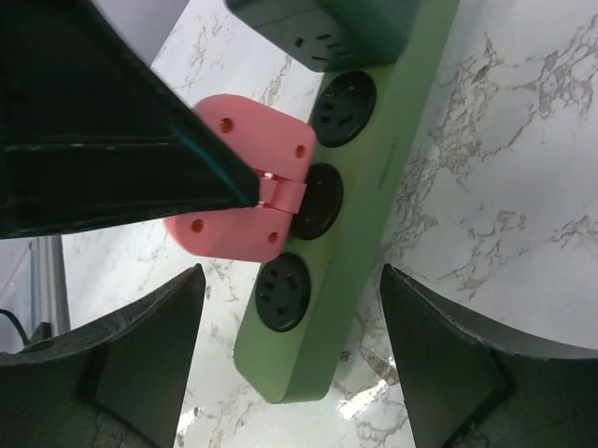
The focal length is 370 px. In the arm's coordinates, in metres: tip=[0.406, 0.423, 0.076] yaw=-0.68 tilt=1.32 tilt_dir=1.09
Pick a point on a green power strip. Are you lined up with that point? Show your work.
Green power strip: at (290, 366)
Going straight down, the gripper lands at: (311, 281)
Gap right in the image ≈ -0.016 m
Gap up in the image ≈ -0.034 m
Image right, in the arm's axes = (cos(yaw), sin(yaw)) = (cos(-0.68), sin(-0.68)) = (0.778, -0.629)
Image up, in the arm's axes = (-sin(yaw), cos(yaw)) = (0.629, 0.778)
Move = gap right × image right + gap up × image up = -0.016 × (0.778, -0.629) + (-0.034) × (0.629, 0.778) = (-0.034, -0.016) m
Target = tip + move = (0.406, 0.423) + (-0.034, -0.016) = (0.372, 0.407) m
Length of the move = √((-0.034)² + (-0.016)²) = 0.038 m
Lined up (within 0.02 m)? 0.038 ≥ 0.02, so no
